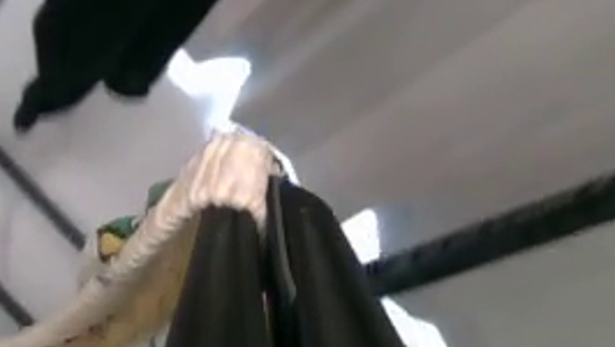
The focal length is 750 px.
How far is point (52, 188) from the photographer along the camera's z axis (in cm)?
104.9

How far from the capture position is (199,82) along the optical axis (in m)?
1.26

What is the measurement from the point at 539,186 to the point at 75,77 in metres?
0.70

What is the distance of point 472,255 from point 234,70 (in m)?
0.72

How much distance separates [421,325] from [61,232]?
70.4 centimetres

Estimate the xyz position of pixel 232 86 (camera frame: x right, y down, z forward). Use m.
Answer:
(-0.128, -0.143, 1.256)

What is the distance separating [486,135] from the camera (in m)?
1.08

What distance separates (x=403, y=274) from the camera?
0.66 m

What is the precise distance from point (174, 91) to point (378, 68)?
1.134 ft

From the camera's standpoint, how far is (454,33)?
1028 mm

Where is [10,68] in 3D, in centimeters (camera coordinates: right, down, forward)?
(-44.0, -15.7, 107.2)

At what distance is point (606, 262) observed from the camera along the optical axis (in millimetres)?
1160

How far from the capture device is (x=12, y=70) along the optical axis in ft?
3.52

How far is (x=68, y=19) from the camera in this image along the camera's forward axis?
23.54 inches

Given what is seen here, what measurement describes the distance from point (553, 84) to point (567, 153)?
0.359 feet

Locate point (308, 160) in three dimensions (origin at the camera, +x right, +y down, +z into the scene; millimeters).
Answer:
(-2, -19, 1244)

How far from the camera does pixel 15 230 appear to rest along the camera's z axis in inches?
39.16

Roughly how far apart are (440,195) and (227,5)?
43.8 cm
